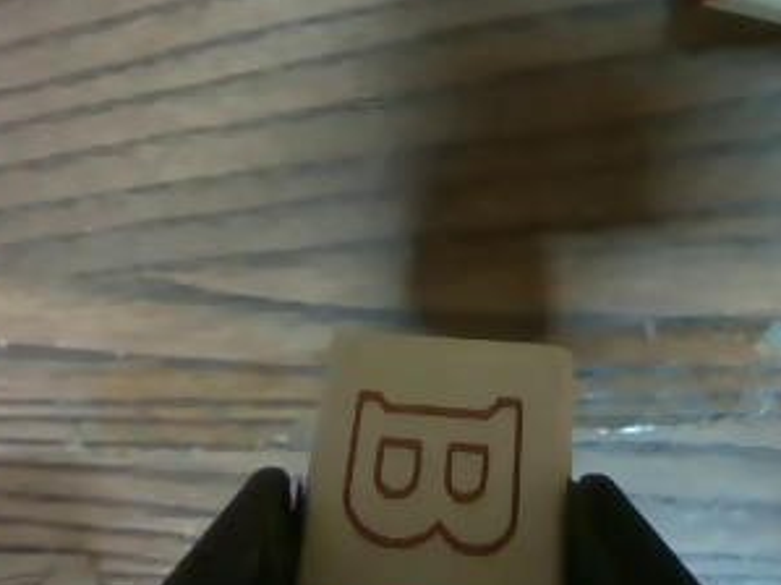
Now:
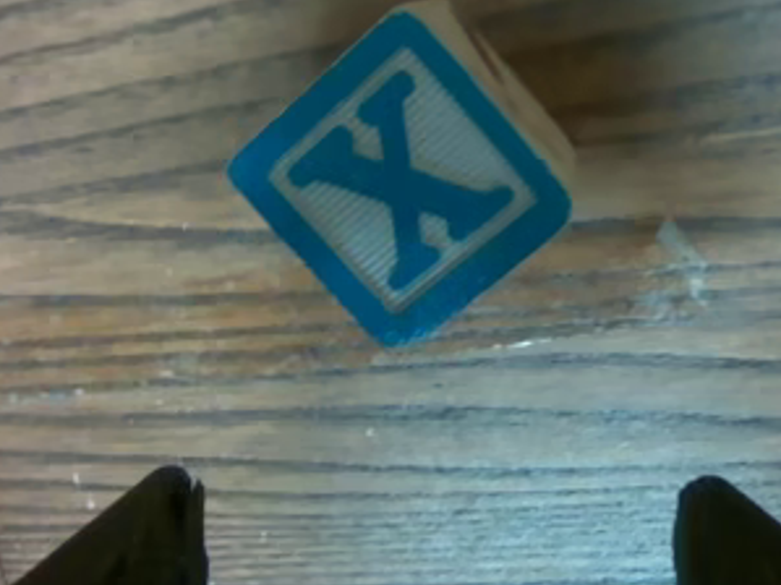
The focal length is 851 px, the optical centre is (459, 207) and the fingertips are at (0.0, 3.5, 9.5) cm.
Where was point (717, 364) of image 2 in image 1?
out of view
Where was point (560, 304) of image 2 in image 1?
[667, 393]
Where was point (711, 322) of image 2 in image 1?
out of view
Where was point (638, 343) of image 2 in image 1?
[741, 435]
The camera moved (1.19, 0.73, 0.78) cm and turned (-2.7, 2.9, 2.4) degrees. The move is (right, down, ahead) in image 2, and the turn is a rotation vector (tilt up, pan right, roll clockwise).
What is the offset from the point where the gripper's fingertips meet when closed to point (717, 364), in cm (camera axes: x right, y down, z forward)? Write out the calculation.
Match in image 1: out of view, so can't triangulate
Depth ≈ 12.9 cm
Right of the camera = (x - centre x) * depth / focal length = (717 - 459) * 12.9 / 851 = 3.9 cm
Down from the camera = (y - centre y) * depth / focal length = (364 - 207) * 12.9 / 851 = 2.4 cm
From the fingertips = (right, down, depth) - fingertips = (3.9, 2.4, 12.9) - (0.0, 3.5, 9.5) = (3.9, -1.1, 3.4) cm
Between the fingers? no
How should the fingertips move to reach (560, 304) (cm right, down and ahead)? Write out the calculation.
Match in image 1: (667, 393)
Lens distortion: small
Without the rotation = (667, 393) rotated by (2.7, -2.9, -2.4) degrees = (627, 342)
Parallax in x = 627 - 560 = 67 px
Pixels from centre = 627 - 459 = 168 px
Depth = (focal length * move right - pixels from centre * move ahead) / parallax = (851 * 1.19 - 168 * 0.78) / 67 = (1012.69 - 131.04) / 67 = 881.65 / 67 = 13.2 cm
Right of the camera = (x - centre x) * depth / focal length = (560 - 459) * 13.2 / 851 = 1.6 cm
Down from the camera = (y - centre y) * depth / focal length = (304 - 207) * 13.2 / 851 = 1.5 cm
From the fingertips = (right, down, depth) - fingertips = (1.6, 1.5, 13.2) - (0.0, 3.5, 9.5) = (1.6, -2.0, 3.7) cm
Between the fingers? no
